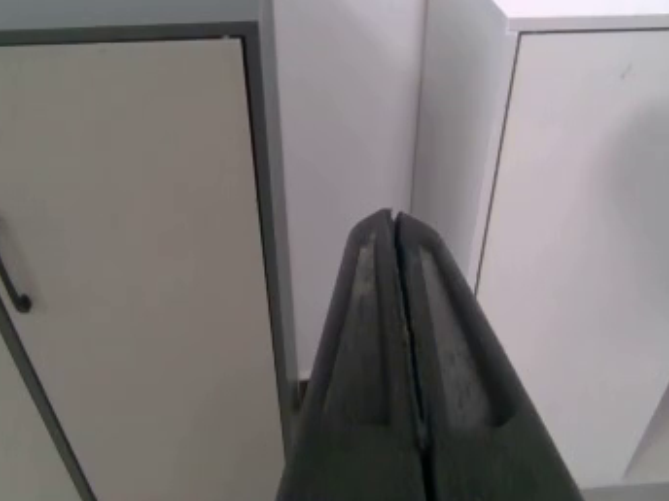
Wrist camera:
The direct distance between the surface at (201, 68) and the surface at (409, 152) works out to 0.409 m.
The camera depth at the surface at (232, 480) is 0.743 m.
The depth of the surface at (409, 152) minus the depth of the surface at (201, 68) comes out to 0.368 m.
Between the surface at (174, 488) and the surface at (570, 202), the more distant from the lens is the surface at (174, 488).
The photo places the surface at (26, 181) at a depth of 0.477 m.
